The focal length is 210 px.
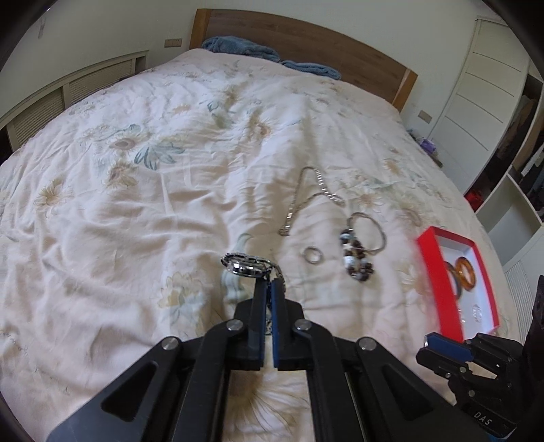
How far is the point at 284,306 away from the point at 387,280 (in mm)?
206

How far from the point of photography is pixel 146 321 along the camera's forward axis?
0.124 meters

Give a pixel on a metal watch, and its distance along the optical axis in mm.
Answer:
(245, 265), 127 mm

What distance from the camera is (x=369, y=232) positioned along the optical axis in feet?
0.943

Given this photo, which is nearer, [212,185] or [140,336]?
[140,336]

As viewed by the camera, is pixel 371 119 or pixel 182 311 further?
pixel 371 119

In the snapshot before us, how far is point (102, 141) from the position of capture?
26.5 centimetres

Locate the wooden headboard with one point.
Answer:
(306, 37)

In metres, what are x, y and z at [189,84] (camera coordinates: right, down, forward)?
(-0.275, -0.499, 0.553)

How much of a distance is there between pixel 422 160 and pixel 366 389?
0.953 meters

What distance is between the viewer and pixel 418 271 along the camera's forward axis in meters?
0.244

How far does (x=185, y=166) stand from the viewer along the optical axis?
252mm

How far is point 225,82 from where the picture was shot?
60.4cm

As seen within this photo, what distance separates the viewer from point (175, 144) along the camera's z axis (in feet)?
0.898

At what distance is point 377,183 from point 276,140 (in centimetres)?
21.3

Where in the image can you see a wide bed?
(169,169)

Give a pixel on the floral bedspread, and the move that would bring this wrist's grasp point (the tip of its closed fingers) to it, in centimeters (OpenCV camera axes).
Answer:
(135, 190), offset (-15.4, -8.0, 7.3)

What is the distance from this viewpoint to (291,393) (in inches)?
5.16

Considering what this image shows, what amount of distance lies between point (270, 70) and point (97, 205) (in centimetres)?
113.0

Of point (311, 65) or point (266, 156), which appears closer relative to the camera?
point (266, 156)

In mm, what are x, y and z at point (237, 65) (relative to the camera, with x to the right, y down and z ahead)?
(-183, -927, 905)
